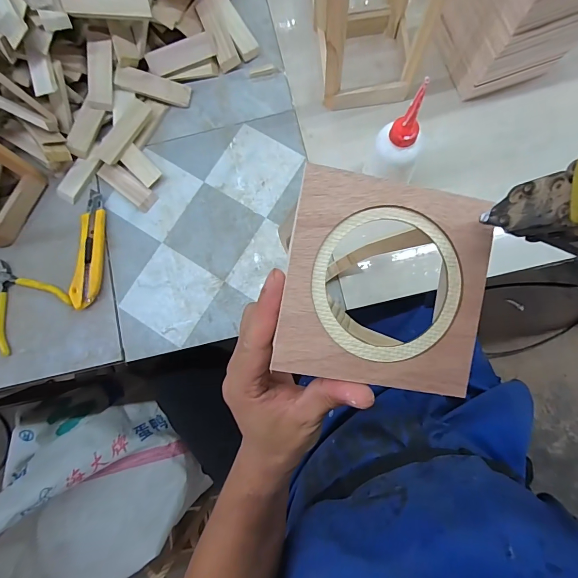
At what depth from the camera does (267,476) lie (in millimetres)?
266

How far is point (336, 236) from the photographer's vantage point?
21.2 centimetres

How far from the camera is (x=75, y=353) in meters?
0.47

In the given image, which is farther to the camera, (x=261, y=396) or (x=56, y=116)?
(x=56, y=116)

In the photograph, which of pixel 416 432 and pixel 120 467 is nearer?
pixel 416 432

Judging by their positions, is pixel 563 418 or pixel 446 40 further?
pixel 563 418

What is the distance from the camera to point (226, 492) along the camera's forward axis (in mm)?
293

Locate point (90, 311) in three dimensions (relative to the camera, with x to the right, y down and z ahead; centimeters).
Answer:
(-26.8, 3.0, 47.6)

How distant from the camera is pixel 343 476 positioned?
1.289 feet

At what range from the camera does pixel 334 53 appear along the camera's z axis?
0.41m

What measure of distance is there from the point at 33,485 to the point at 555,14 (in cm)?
101.0

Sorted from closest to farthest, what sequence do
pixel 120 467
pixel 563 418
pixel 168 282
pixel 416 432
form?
pixel 416 432
pixel 168 282
pixel 120 467
pixel 563 418

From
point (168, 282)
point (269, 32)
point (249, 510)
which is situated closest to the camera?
point (249, 510)

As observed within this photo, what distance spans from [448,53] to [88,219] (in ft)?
1.80

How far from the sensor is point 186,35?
0.50 m

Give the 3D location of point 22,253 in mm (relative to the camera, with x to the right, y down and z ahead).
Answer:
(-373, -49, 492)

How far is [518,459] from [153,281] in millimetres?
535

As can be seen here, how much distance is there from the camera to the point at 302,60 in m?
0.53

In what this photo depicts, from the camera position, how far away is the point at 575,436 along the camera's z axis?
3.434 ft

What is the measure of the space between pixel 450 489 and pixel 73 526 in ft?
2.59

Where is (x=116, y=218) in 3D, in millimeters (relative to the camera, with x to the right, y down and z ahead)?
(-241, -98, 491)

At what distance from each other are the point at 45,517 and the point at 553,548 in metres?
0.87

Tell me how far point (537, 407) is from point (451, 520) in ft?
3.41
